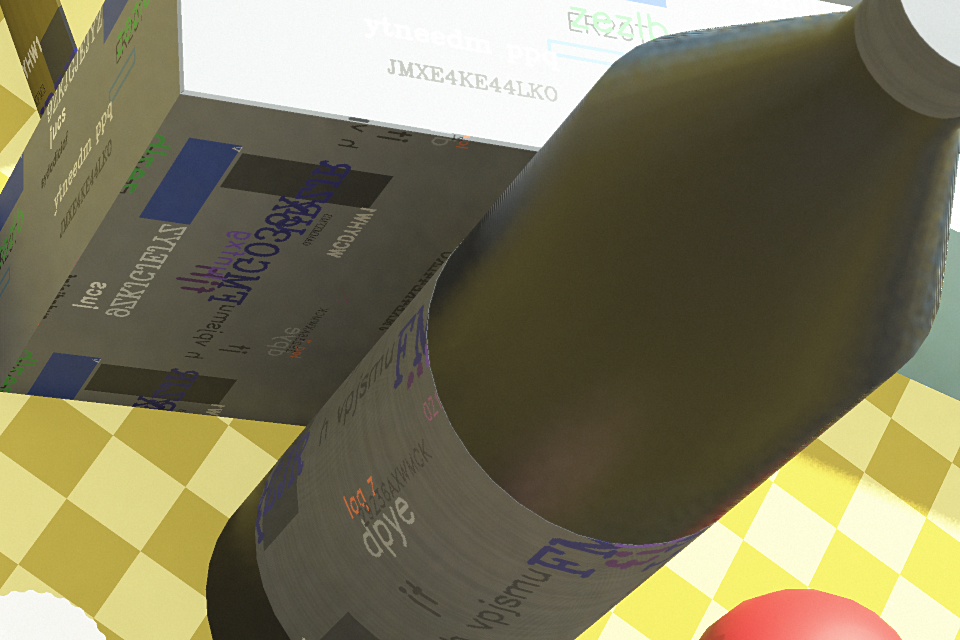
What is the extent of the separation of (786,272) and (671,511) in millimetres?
84

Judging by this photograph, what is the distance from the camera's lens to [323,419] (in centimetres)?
68.2

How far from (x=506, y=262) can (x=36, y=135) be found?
0.203 m

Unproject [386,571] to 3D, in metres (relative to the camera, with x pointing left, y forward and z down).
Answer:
(0.022, 0.655, 0.060)

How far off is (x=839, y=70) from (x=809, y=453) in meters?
0.343

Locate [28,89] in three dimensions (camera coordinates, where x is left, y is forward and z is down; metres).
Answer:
(0.131, 0.794, -0.067)

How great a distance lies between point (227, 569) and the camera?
72.8 cm

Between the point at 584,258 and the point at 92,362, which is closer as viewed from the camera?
the point at 584,258

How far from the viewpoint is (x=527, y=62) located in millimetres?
664

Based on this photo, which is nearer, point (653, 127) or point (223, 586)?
point (653, 127)

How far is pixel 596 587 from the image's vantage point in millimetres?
638

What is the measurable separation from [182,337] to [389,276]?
6.1cm

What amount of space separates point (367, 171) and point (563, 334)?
10.6 centimetres

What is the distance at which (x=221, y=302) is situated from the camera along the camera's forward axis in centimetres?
70.9

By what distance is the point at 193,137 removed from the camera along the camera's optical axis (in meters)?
0.636

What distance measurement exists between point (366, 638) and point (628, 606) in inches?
5.44

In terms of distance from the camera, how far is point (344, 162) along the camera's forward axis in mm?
651

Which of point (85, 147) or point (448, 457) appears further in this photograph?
point (85, 147)

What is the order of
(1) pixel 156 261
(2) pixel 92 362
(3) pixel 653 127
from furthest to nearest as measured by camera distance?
(2) pixel 92 362, (1) pixel 156 261, (3) pixel 653 127

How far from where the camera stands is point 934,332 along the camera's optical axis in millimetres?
858

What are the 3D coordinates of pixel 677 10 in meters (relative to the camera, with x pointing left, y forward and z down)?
(-0.050, 0.693, -0.078)

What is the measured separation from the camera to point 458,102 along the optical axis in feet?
2.131

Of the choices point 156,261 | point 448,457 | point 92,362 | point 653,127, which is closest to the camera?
point 653,127
